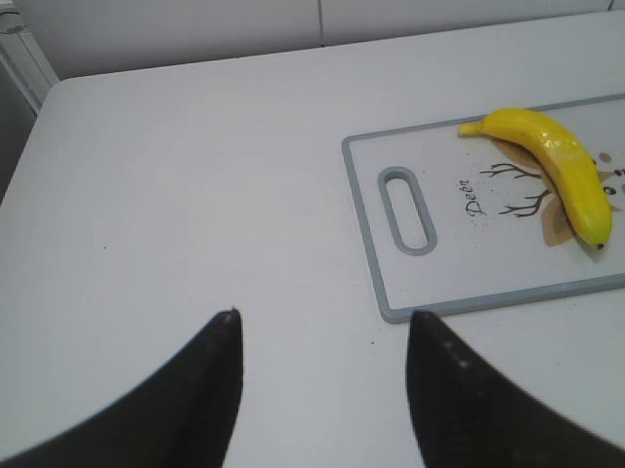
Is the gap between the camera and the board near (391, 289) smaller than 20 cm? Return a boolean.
false
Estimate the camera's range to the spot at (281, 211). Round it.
The scene depth at the spot at (281, 211) is 49 cm.
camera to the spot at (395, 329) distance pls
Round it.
Seen from the camera, the spot at (395, 329) lies at a depth of 40 cm.
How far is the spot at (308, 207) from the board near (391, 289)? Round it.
As the crow flies, the spot at (308, 207) to the board near (391, 289) is 13 cm.
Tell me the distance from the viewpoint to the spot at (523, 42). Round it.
The image puts the spot at (523, 42) at a depth of 62 cm.
